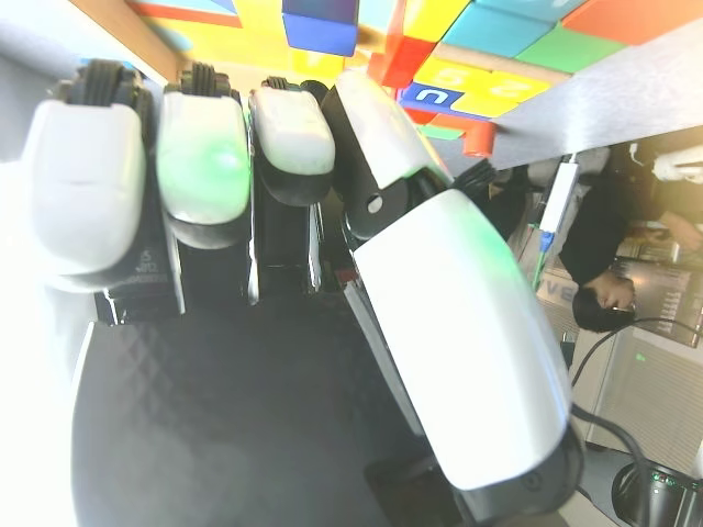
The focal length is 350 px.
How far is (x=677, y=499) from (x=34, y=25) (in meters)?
0.743

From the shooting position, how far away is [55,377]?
393 mm

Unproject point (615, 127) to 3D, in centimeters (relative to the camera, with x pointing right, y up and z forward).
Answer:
(23.8, 13.5, 30.6)

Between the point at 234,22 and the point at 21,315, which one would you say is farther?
the point at 21,315

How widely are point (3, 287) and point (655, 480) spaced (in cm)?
75.2

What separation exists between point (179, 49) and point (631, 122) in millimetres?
366

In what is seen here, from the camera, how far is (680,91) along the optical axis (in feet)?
0.717

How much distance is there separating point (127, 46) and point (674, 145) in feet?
3.368

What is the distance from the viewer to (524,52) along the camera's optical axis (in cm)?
13.2

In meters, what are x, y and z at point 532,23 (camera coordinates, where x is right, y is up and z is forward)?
(0.060, 0.086, 0.114)

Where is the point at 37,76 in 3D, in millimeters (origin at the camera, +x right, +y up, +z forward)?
(-334, 209, 344)

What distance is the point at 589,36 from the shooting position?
115 millimetres

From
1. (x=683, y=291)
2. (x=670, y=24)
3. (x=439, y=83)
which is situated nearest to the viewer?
(x=670, y=24)

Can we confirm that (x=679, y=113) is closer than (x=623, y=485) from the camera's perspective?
Yes

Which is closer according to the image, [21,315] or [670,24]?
[670,24]

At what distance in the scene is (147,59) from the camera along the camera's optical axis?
215 mm

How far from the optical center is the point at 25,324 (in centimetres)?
36.4

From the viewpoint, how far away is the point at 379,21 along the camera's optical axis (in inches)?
7.01

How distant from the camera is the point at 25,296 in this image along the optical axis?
0.360m

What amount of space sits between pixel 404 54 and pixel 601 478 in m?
0.558

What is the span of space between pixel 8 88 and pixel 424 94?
1.333 feet

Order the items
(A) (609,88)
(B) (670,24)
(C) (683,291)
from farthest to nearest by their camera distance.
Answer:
1. (C) (683,291)
2. (A) (609,88)
3. (B) (670,24)

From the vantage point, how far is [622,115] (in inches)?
10.89
